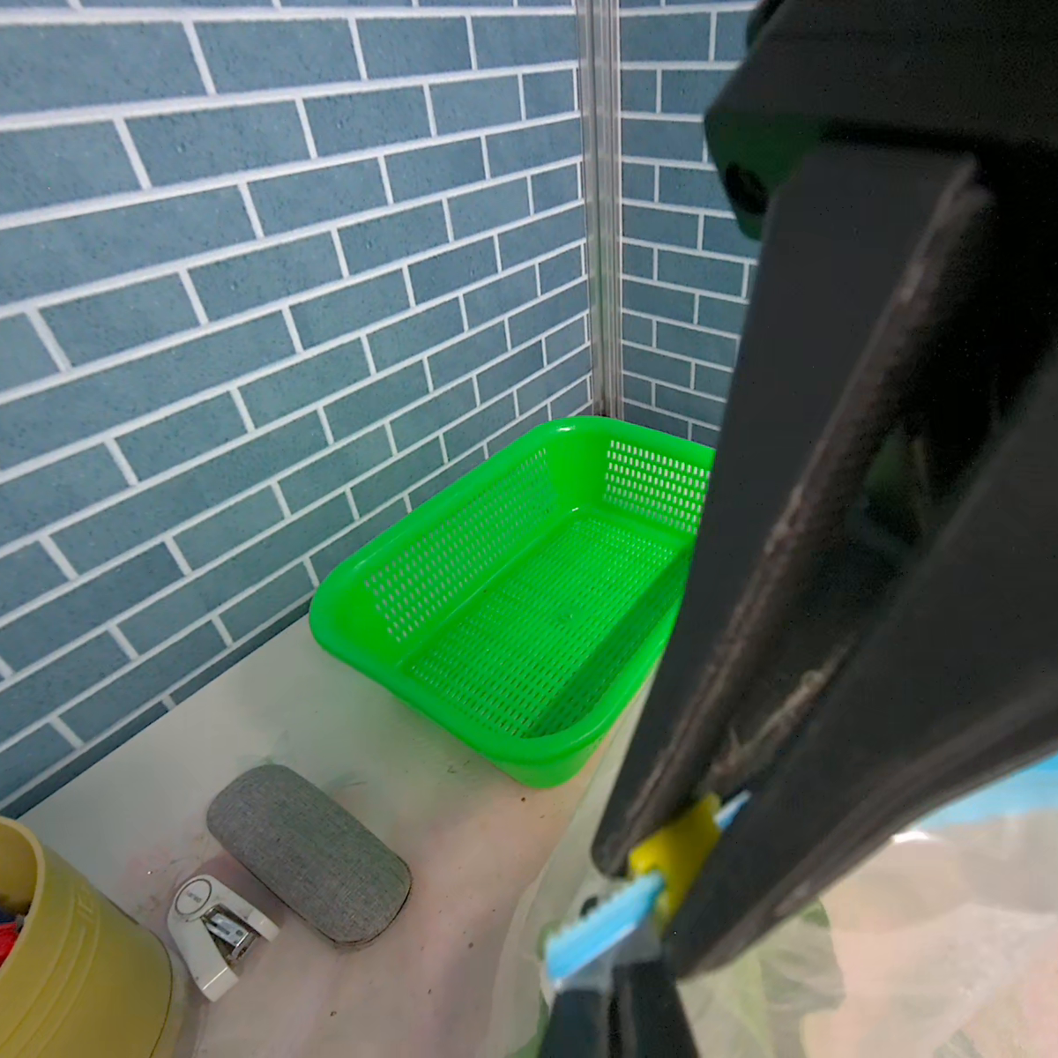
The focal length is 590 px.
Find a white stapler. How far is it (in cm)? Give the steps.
Position in the image: (213, 920)
Edges: (174, 902), (239, 959)
Apparent size = √((239 − 174)² + (959 − 902)²) = 86 px
Real size ≈ 5.4 cm
Distance = focal length × real size / apparent size = 590 × 5.4 / 86 = 37.0 cm
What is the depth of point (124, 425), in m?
0.421
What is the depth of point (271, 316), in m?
0.475
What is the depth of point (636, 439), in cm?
61.7
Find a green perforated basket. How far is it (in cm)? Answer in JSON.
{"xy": [502, 611], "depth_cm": 57.3}
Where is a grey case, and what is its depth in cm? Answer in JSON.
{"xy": [313, 853], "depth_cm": 37.6}
